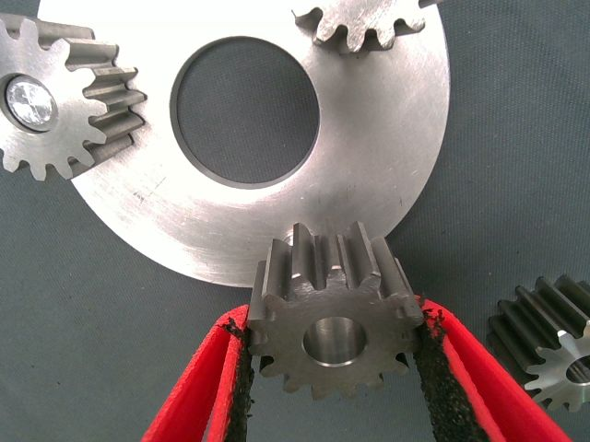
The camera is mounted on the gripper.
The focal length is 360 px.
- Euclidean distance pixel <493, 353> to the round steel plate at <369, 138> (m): 0.127
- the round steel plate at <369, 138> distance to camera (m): 0.122
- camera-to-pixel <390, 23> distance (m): 0.083
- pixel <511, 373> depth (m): 0.153
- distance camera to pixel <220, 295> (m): 0.158
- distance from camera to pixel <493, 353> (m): 0.171
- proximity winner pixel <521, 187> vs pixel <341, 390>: pixel <341, 390>
